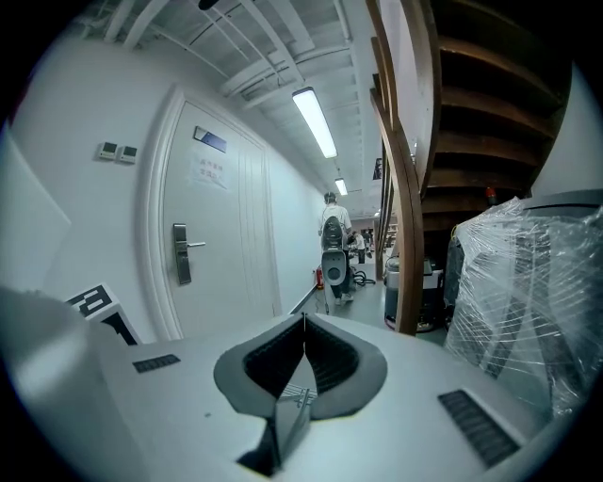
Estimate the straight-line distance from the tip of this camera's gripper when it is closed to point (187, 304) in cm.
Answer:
106.2

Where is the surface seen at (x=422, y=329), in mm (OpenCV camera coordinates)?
(1356, 982, 1197)

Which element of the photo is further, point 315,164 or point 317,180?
point 317,180

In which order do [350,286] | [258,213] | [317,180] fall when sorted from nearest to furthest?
[258,213]
[350,286]
[317,180]

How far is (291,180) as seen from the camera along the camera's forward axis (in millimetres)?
2342

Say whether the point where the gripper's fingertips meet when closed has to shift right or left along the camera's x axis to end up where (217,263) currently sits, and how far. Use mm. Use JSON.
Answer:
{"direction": "left", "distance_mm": 675}

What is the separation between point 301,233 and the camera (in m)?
2.615

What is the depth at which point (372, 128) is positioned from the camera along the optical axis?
1859 mm

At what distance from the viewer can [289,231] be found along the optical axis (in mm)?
2169

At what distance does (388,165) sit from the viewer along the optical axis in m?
1.485

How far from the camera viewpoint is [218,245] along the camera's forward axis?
1029 millimetres

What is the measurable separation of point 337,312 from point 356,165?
3478 mm

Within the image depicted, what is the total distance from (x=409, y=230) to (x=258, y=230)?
4.750 feet

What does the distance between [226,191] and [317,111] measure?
1.368 metres

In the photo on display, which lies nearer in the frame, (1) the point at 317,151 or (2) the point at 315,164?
(1) the point at 317,151

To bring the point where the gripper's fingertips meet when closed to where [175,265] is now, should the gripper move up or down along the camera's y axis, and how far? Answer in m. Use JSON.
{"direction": "down", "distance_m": 0.083}

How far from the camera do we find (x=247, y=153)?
1.343 metres

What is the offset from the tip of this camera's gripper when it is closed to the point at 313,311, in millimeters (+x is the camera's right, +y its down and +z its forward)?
(155, 1052, 2080)

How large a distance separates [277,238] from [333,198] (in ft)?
3.111

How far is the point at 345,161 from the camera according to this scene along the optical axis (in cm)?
314.6

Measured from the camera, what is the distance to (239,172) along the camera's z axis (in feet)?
4.121

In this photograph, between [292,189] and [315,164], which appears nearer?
[292,189]

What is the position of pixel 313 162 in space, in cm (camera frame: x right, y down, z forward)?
(21.7, -194.6, 312.5)

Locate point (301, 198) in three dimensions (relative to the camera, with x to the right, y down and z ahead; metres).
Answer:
(-0.044, -0.897, 2.725)

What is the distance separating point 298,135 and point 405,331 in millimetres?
3134

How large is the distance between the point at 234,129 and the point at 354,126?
6.456 ft

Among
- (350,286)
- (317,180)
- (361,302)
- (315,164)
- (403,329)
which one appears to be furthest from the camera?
(317,180)
